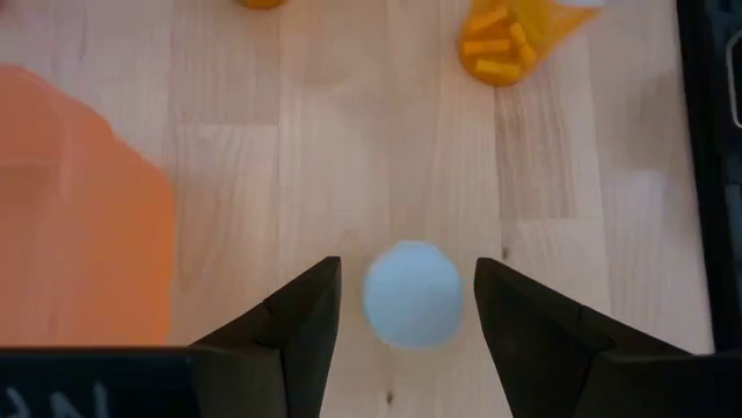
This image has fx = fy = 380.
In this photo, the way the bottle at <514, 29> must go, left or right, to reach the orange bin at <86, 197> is left.
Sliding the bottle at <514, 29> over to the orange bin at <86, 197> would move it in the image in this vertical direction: down.
